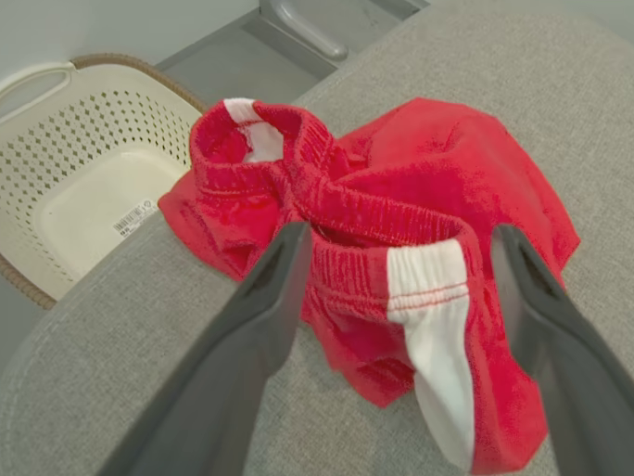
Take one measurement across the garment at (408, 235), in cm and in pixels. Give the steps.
Actual size ≈ 12.0 cm
Edge pixels: (320, 341), (502, 126)
Size in the image = sqrt((502 - 320)^2 + (341 - 126)^2) = 282 px
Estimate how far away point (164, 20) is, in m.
0.580
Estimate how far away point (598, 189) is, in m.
0.285
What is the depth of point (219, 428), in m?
0.064
